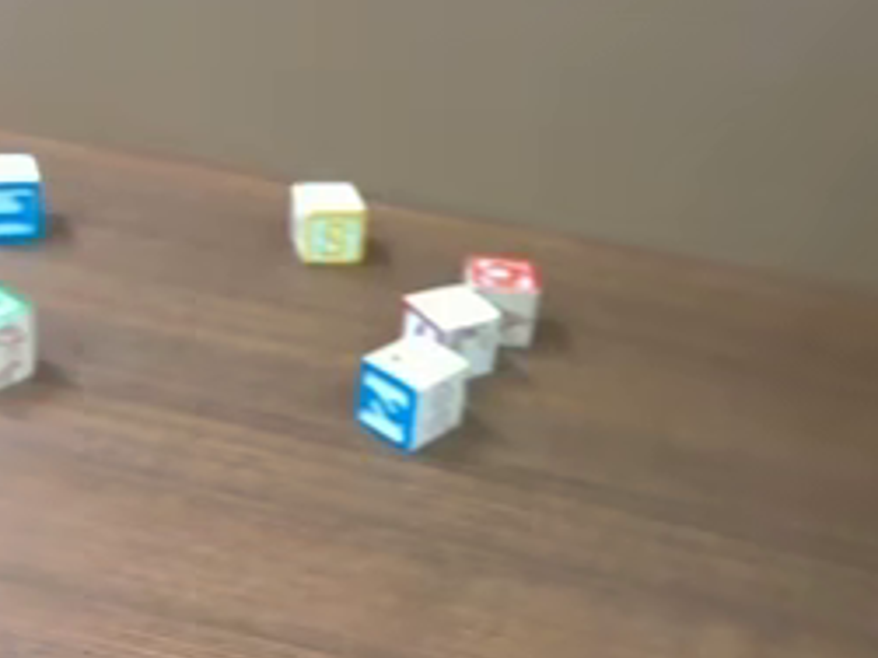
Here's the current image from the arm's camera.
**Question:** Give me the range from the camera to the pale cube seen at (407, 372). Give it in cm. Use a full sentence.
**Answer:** The pale cube seen at (407, 372) is at a depth of 43.3 cm.

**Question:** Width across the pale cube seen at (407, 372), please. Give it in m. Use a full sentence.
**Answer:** The span of the pale cube seen at (407, 372) from edge to edge is 0.041 m.

